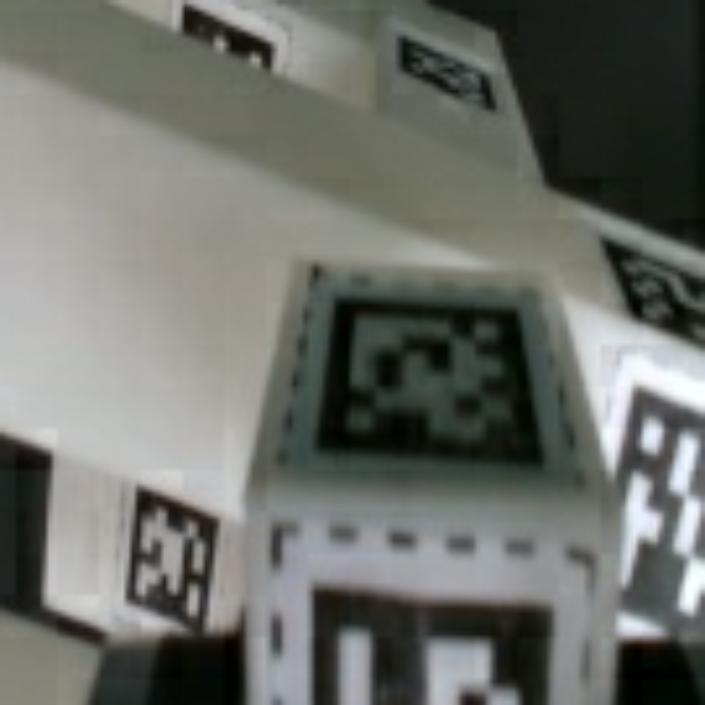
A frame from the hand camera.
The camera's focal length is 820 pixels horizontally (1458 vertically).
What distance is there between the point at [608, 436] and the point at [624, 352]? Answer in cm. 0.7 centimetres.
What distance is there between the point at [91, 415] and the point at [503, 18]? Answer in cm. 12.3 centimetres.
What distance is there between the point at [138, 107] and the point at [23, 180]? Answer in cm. 1.6 centimetres.
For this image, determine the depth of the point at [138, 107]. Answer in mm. 107 millimetres.
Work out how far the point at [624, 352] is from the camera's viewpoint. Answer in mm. 113 millimetres.
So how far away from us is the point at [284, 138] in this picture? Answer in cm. 11.6 centimetres.
